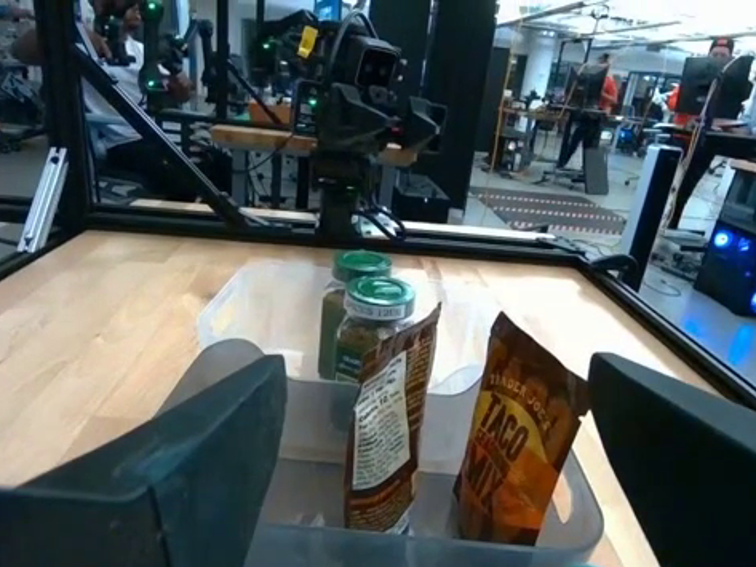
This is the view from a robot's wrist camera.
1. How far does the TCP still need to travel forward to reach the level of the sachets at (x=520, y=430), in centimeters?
11.8 centimeters
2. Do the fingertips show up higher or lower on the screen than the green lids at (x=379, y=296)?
Lower
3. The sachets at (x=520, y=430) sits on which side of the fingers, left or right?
Right
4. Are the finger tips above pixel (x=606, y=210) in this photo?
No
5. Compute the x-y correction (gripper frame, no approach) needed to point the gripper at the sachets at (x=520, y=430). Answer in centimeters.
Right 5.2 centimeters; down 9.9 centimeters
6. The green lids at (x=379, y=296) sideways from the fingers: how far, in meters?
Left 0.019 meters
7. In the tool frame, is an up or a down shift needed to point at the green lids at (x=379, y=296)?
Down
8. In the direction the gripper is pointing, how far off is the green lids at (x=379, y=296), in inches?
8.2 inches
